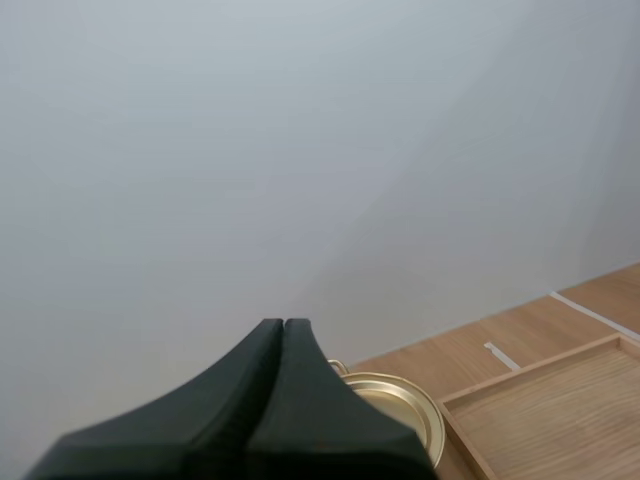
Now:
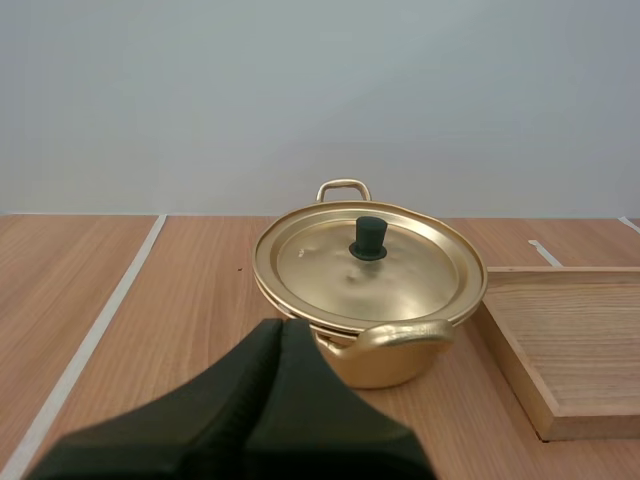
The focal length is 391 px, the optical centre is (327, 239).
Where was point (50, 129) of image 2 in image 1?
[79, 385]
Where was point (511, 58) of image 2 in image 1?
[415, 220]
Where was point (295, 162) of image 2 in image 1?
hidden
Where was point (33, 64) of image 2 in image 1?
[61, 343]
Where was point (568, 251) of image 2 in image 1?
[517, 345]
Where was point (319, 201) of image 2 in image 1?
hidden
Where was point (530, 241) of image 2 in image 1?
[485, 345]
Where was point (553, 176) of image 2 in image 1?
[484, 283]
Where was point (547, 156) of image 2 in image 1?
[473, 272]
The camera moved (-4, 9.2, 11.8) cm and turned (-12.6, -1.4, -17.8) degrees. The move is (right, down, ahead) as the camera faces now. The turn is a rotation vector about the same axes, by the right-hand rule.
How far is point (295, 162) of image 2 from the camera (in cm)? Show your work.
Match in image 1: hidden, so can't triangulate
Depth ≈ 45.9 cm
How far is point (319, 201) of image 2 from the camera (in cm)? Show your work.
Match in image 1: hidden, so can't triangulate
Depth ≈ 36.1 cm
